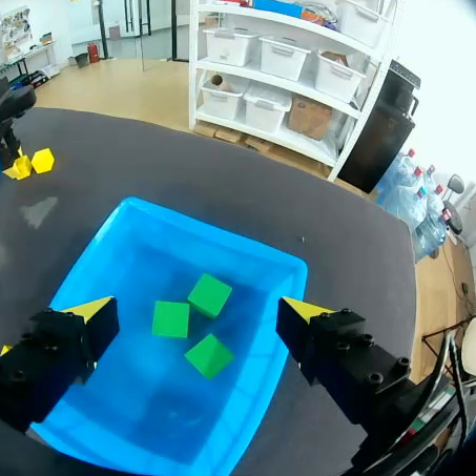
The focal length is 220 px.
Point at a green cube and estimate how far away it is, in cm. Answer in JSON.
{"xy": [209, 295], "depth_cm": 18.3}
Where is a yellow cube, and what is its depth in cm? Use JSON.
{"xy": [43, 159], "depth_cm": 29.8}
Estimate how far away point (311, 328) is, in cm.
7.1
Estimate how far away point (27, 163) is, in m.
0.301
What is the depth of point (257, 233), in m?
0.263
